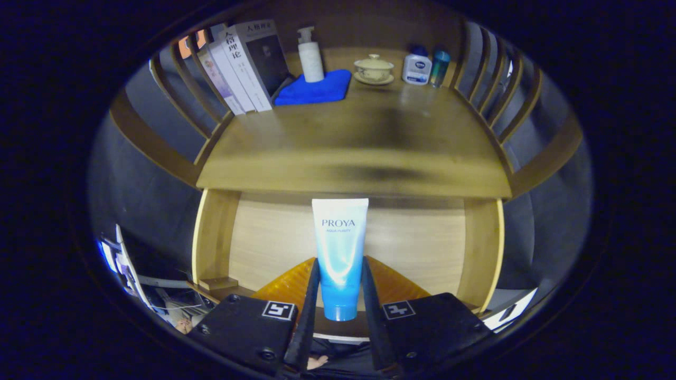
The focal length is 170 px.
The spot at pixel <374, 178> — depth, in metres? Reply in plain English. From the viewpoint of this photo, the spot at pixel <374, 178> is 0.198 m away.
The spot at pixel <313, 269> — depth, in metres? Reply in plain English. From the viewpoint of this photo, the spot at pixel <313, 269> is 0.119 m away.
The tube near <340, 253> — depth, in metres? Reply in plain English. From the viewpoint of this photo, the tube near <340, 253> is 0.121 m away.
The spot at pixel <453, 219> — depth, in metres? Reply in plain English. From the viewpoint of this photo, the spot at pixel <453, 219> is 0.271 m away.
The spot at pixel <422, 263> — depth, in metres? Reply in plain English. From the viewpoint of this photo, the spot at pixel <422, 263> is 0.249 m away.
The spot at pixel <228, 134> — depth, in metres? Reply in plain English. From the viewpoint of this photo, the spot at pixel <228, 134> is 0.264 m away.
